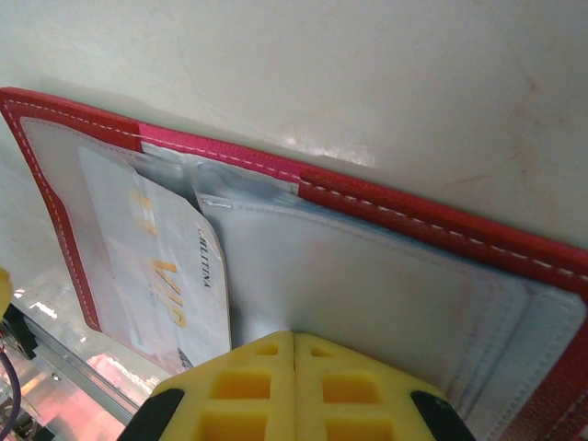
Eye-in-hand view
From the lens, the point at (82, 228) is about 12.4cm away.
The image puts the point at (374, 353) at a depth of 8.1cm.
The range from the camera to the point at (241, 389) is 7.3cm.
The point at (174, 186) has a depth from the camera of 8.7cm.
